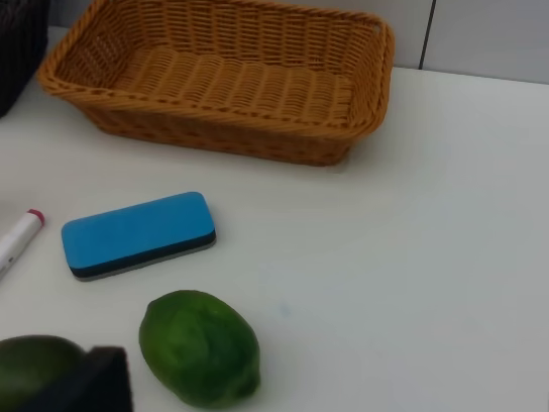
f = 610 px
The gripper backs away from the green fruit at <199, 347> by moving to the right.
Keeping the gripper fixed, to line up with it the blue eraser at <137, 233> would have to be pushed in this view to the right.
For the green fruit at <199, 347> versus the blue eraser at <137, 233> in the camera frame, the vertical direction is down.
